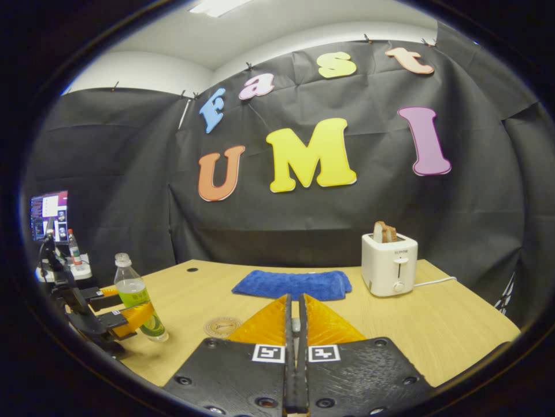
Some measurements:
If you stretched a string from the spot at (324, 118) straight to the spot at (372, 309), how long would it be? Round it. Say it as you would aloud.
twenty-nine inches

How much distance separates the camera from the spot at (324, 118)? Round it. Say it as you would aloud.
twenty-six inches

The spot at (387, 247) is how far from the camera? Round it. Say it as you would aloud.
fourteen inches

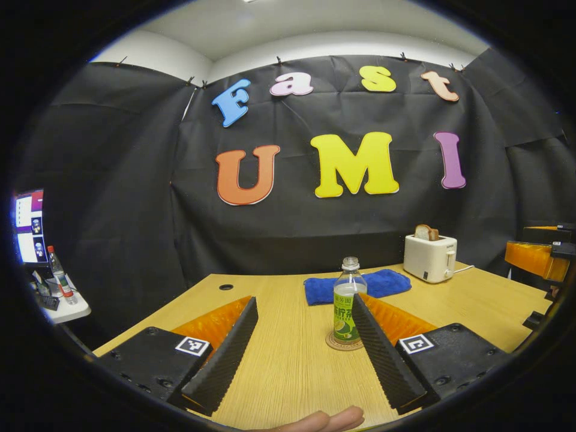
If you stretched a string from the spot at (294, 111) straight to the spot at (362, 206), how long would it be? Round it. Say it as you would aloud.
twenty inches

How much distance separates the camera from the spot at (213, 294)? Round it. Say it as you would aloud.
twenty inches

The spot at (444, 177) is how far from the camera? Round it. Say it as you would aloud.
twenty-one inches

